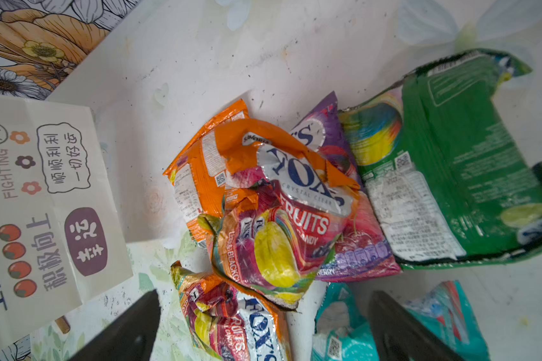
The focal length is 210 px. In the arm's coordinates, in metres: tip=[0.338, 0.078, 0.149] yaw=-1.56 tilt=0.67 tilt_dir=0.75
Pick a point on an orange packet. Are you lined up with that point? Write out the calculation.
Orange packet: pixel (196, 171)
Going straight down, the gripper lands at: (302, 261)
Offset right in the picture ≈ -0.125 m
Offset up in the picture ≈ 0.062 m
Picture right, in the arm's axes = (cos(yaw), sin(yaw)) = (cos(-1.56), sin(-1.56)) = (0.011, -1.000)
Picture up, in the arm's axes = (-sin(yaw), cos(yaw)) = (1.000, 0.011)
Move = offset right · picture right + offset up · picture up = -0.125 · (0.011, -1.000) + 0.062 · (1.000, 0.011) = (0.061, 0.126) m
Goal = tip + move = (0.338, 0.078) + (0.061, 0.126) = (0.399, 0.204) m
Length of the move = √(0.061² + 0.126²) = 0.140 m
Lined up (within 0.02 m)? 0.140 ≥ 0.02, so no
